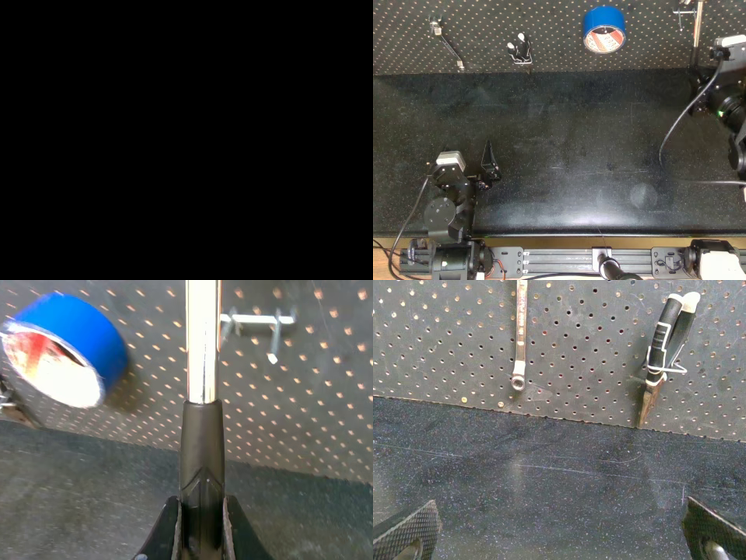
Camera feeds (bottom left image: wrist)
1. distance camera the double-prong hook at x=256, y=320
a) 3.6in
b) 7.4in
b)
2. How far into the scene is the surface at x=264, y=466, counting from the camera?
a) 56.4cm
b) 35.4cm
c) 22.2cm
b)
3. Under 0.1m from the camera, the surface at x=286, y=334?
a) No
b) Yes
a)
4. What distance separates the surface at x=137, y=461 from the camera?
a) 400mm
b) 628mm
a)
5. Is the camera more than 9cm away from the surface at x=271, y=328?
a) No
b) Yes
b)
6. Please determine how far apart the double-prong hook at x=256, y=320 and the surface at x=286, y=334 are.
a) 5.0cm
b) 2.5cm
b)
